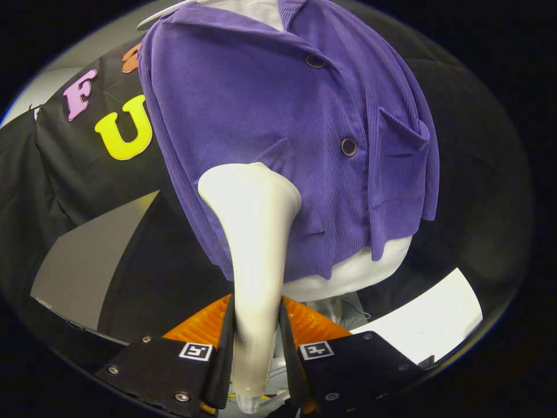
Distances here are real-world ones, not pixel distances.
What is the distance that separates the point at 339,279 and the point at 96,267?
1.182ft

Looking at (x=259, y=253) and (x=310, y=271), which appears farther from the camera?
(x=310, y=271)

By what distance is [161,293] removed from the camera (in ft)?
0.651

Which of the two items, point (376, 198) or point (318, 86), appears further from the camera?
point (376, 198)

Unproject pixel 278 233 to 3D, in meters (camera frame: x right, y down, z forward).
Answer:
(0.000, 0.019, 0.131)

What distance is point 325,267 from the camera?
235 millimetres

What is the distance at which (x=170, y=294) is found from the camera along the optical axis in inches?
8.53

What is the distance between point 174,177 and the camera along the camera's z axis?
0.217m

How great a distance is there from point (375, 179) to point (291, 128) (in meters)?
0.122

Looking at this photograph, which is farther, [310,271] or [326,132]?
[310,271]

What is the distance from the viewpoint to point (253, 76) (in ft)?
0.514

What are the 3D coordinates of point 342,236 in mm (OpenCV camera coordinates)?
(82, 39, 233)

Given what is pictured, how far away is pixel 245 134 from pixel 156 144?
2.078ft

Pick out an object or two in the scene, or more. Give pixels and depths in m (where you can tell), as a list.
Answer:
- glossy white plastic garment steamer [252, 249]: 0.122 m
- smooth white mannequin torso [360, 273]
- patch chest pocket [400, 136]: 0.186 m

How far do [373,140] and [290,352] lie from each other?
23.7 cm

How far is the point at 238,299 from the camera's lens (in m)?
0.115

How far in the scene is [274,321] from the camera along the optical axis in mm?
110

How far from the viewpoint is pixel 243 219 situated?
0.126m
